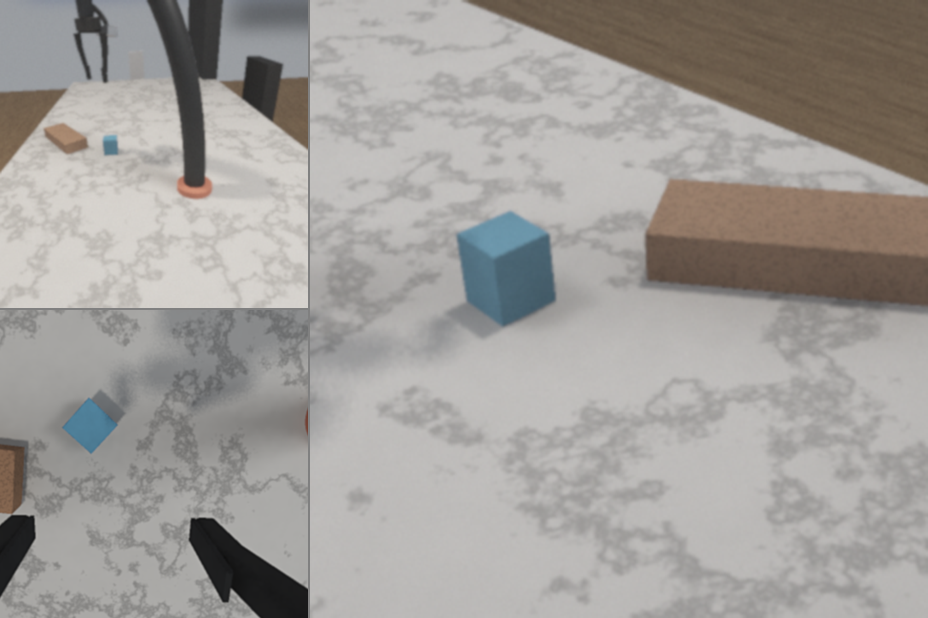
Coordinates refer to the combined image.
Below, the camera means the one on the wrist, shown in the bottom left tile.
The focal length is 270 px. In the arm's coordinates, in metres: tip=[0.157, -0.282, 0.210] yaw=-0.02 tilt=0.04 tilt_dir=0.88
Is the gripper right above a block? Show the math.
Block: pixel (90, 425)
Going straight down, the gripper lands at: (109, 451)
Error right in the image ≈ -0.022 m
Error up in the image ≈ 0.036 m
Image right, in the arm's axes = (cos(yaw), sin(yaw)) = (cos(-0.02), sin(-0.02)) = (1.000, -0.020)
Image up, in the arm's axes = (-sin(yaw), cos(yaw)) = (0.020, 1.000)
Move = error right * image right + error up * image up = -0.022 * (1.000, -0.020) + 0.036 * (0.020, 1.000) = (-0.021, 0.036) m
Target = tip + move = (0.157, -0.282) + (-0.021, 0.036) = (0.136, -0.246) m
Length of the move = sqrt((-0.021)^2 + 0.036^2) = 0.042 m
Lined up (within 0.02 m)? 0.042 >= 0.02, so no
